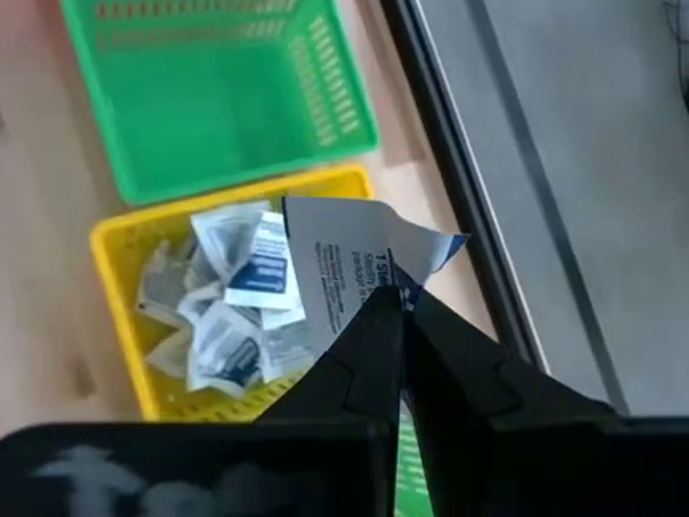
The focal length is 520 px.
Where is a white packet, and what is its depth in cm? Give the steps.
Location: (262, 284)
Edges: (261, 213), (261, 308)
Apparent size = 308 − 213 = 95 px
True size ≈ 5.0 cm
Distance = focal length × true size / apparent size = 520 × 5.0 / 95 = 27.4 cm
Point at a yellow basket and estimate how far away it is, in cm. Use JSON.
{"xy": [128, 236], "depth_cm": 25.8}
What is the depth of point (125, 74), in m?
0.307
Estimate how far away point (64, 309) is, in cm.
27.5
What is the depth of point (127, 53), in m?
0.309
